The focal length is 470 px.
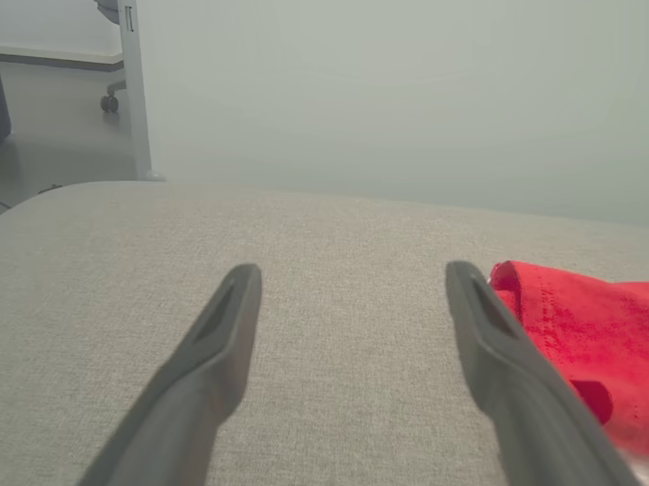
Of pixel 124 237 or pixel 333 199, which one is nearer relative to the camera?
pixel 124 237

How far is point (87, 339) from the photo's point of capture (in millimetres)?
280

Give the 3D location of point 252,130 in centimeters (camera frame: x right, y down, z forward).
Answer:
(-11.7, -18.6, 77.7)

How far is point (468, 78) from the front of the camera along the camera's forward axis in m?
0.704

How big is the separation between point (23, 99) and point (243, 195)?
7.246 feet

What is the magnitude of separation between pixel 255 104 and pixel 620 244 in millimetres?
564

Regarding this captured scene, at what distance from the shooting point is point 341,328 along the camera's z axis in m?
0.293

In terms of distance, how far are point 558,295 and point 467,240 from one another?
16.4cm

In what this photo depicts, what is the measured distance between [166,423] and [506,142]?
2.543ft

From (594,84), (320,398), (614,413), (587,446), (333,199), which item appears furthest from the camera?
(594,84)

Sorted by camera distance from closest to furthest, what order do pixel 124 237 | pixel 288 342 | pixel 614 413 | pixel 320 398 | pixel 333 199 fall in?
1. pixel 614 413
2. pixel 320 398
3. pixel 288 342
4. pixel 124 237
5. pixel 333 199

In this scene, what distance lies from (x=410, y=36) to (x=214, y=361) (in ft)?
2.327

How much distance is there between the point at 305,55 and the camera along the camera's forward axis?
0.713 m

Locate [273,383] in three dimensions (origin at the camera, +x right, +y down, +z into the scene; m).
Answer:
(-0.027, 0.076, 0.254)

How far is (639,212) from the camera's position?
77.3 centimetres

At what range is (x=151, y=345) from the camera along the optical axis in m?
0.276

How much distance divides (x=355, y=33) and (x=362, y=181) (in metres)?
0.236

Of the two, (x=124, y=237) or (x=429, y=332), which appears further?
(x=124, y=237)

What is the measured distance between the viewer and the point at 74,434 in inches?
8.86

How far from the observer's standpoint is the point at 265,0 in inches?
26.86

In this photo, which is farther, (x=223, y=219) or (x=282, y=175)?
(x=282, y=175)

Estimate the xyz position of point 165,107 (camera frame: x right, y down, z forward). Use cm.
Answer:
(-25.7, -22.1, 77.6)

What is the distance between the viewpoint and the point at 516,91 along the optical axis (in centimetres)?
70.6
